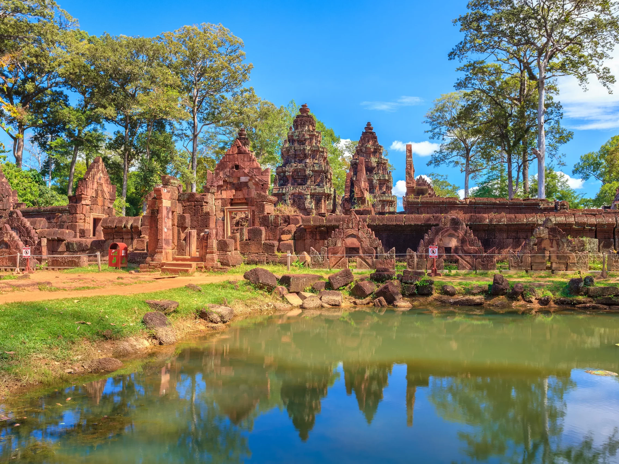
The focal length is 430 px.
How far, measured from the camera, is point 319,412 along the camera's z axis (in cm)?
498

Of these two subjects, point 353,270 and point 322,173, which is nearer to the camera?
point 353,270

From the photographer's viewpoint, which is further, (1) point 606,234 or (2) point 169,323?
(1) point 606,234

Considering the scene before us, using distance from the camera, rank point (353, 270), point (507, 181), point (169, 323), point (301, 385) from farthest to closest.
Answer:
point (507, 181) → point (353, 270) → point (169, 323) → point (301, 385)

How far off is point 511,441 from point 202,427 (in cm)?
311

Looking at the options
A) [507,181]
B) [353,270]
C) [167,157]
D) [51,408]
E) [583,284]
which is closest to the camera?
[51,408]

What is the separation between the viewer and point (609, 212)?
1615 centimetres

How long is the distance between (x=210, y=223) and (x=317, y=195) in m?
17.2

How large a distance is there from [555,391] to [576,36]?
80.8ft

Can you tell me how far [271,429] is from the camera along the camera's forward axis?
4.60 m

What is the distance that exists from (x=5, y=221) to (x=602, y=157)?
3944cm

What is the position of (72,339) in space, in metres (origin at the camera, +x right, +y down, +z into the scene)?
(-3.43, 1.56, 6.23)

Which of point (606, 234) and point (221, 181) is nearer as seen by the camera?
point (606, 234)

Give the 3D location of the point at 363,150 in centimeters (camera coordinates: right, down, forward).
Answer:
(470, -714, 3815)

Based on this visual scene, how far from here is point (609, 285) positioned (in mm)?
11027

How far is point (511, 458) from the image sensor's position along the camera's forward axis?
3.94 m

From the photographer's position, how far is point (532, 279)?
1216cm

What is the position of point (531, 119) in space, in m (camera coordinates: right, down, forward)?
(14.58, -7.42, 28.69)

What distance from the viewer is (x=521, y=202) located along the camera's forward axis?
18.1 metres

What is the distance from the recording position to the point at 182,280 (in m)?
12.1

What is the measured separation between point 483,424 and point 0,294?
909 cm

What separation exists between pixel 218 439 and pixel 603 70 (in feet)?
90.8

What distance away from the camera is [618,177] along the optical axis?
102 feet
